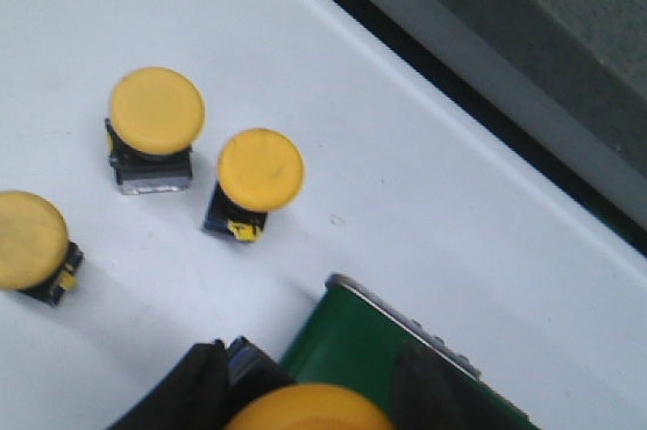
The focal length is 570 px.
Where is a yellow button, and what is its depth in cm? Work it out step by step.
Location: (11, 241)
Edge pixels: (11, 191), (11, 288)
Span in the image = 288 - 191 = 97 px
True span ~ 3.7 cm
Distance from the camera = focal length * true span / span in the image = 570 * 3.7 / 97 = 21.7 cm
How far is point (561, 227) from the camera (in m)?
0.38
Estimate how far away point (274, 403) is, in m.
0.11
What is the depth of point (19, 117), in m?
0.29
